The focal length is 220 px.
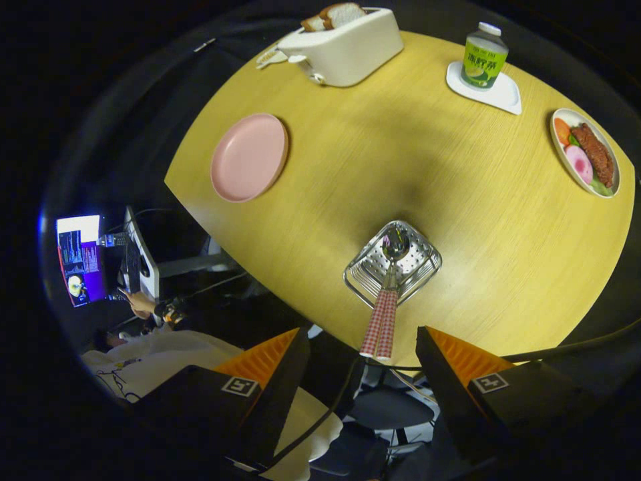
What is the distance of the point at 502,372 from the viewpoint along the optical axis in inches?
2.08

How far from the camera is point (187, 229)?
129.7 cm

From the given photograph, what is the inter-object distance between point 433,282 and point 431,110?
12.33 inches

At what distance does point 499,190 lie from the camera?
22.4 centimetres

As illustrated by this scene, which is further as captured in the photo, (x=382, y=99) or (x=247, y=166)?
(x=247, y=166)

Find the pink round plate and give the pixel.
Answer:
[249,157]

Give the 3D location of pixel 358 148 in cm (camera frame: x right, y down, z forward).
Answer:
(5.4, -16.7, 31.5)

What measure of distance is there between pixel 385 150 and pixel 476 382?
33.4cm

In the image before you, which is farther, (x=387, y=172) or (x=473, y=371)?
(x=387, y=172)

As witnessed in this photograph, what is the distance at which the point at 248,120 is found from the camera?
385 millimetres

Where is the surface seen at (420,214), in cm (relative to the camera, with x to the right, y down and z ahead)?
(13.8, -4.4, 28.2)

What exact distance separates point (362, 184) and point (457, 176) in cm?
14.2

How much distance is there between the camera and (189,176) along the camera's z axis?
508 millimetres

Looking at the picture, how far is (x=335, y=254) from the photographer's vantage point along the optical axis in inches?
13.59

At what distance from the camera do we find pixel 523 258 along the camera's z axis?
0.21 meters

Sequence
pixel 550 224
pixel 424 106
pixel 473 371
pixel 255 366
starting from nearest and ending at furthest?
pixel 473 371, pixel 255 366, pixel 550 224, pixel 424 106

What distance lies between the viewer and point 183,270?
3.719 ft

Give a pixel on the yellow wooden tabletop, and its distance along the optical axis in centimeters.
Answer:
[479, 200], 24.1 centimeters

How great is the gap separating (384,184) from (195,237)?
1502 millimetres

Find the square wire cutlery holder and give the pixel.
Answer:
[413,259]
